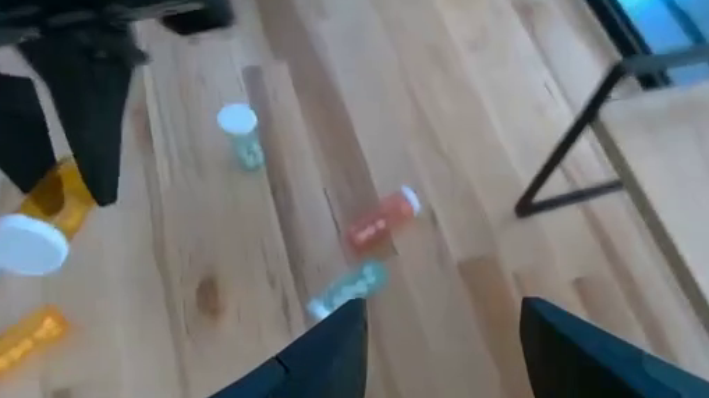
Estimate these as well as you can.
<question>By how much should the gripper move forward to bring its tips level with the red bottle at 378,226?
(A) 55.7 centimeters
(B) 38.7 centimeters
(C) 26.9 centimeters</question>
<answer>(C)</answer>
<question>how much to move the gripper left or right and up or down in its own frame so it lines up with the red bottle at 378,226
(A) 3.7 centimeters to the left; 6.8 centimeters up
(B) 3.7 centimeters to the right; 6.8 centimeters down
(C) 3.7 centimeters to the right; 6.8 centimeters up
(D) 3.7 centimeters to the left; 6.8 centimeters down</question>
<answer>(D)</answer>
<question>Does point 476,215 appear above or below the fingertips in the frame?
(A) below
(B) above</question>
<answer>(B)</answer>
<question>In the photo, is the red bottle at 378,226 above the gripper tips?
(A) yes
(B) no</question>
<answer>(A)</answer>
